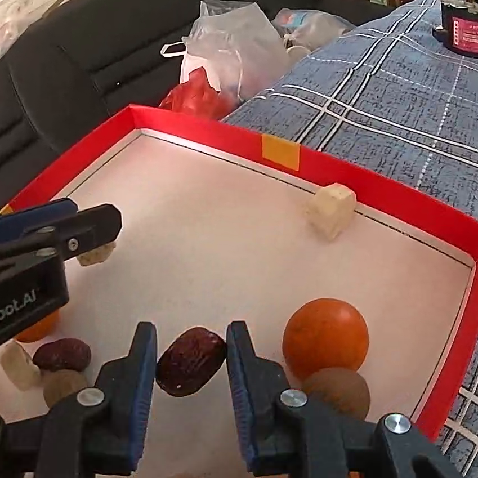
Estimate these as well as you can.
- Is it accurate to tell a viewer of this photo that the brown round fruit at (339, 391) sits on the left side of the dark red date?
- No
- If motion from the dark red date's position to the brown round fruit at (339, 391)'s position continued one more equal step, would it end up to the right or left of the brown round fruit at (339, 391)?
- Right
